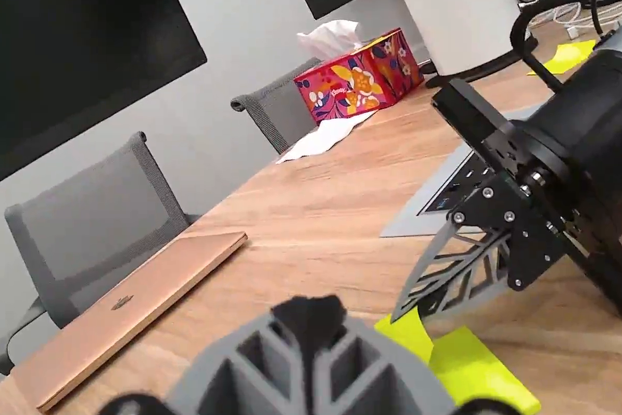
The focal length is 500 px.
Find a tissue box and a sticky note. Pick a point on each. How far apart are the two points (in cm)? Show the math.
Tissue box: at (372, 77), depth ≈ 94.9 cm
Sticky note: at (469, 371), depth ≈ 25.4 cm
Gap in the image plane ≈ 28.9 cm
Depth gap = 94.9 - 25.4 = 69.5 cm
Distance = sqrt(gap in the image plane^2 + depth gap^2) = sqrt(28.9^2 + 69.5^2) = 75.3 cm
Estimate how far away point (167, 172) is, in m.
2.66
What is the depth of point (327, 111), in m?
1.07
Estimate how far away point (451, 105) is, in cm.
24.9
